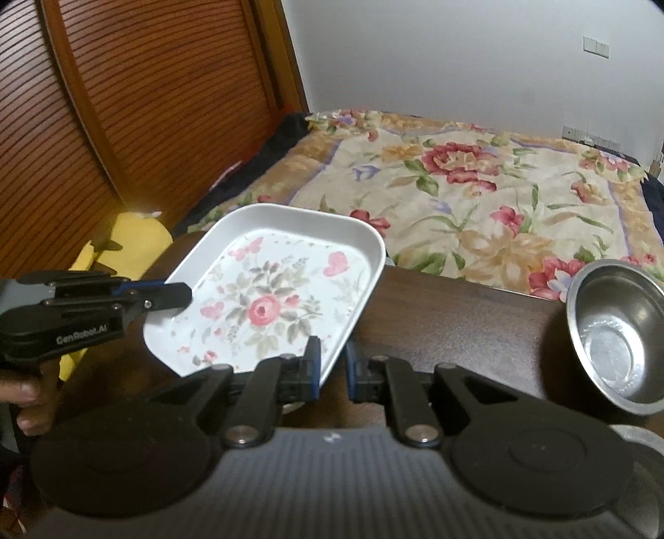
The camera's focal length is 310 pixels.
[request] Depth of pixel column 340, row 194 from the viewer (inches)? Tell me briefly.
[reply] About 33.3 inches from the camera.
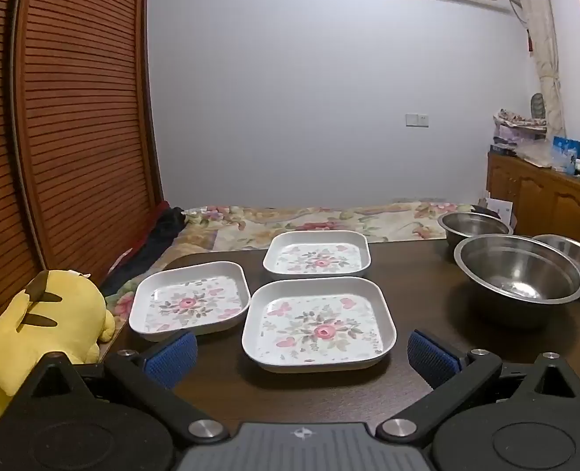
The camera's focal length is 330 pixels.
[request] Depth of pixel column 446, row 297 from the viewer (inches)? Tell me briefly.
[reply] About 14.8 inches from the camera.
